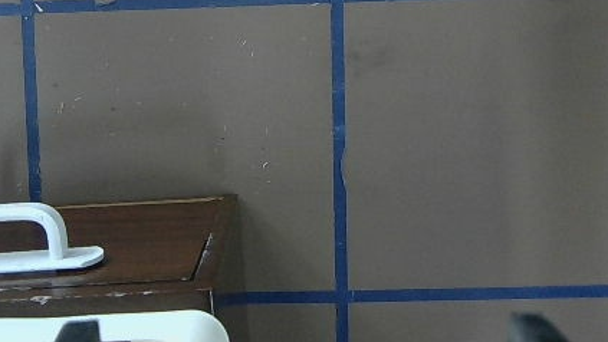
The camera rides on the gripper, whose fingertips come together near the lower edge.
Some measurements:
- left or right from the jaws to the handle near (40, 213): left
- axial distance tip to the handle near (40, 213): 22 centimetres
